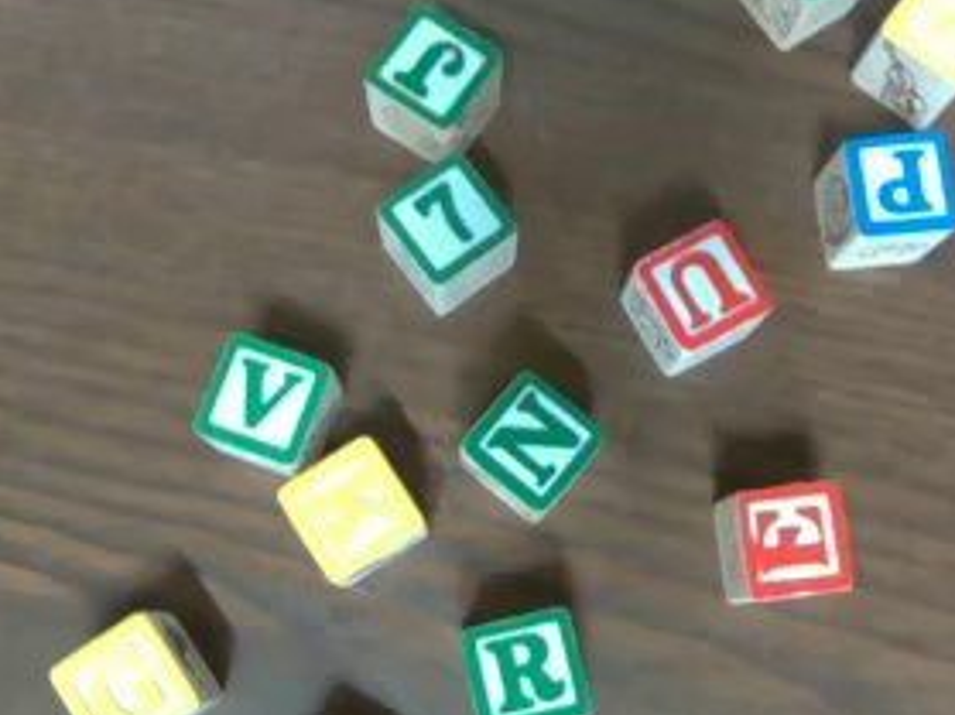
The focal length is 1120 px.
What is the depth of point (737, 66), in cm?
35.3
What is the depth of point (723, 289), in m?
0.312
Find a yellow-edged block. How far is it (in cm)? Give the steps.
Location: (347, 504)
Edges: (319, 461), (384, 562)
Apparent size = sqrt((384 - 319)^2 + (562 - 461)^2) = 120 px
Real size ≈ 3.2 cm
Depth = focal length * real size / apparent size = 1120 * 3.2 / 120 = 29.9 cm
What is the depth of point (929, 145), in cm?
31.9
